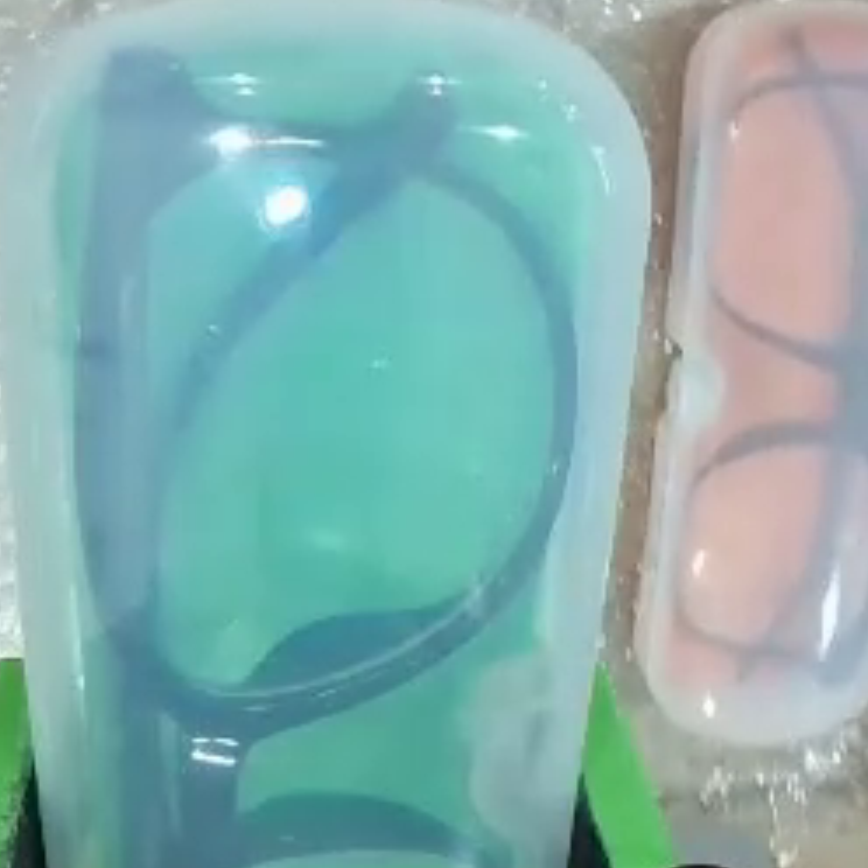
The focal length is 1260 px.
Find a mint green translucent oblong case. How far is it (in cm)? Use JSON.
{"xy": [327, 232], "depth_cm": 10.4}
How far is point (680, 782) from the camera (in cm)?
29.6
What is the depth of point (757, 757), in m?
0.295
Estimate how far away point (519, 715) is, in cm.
11.6
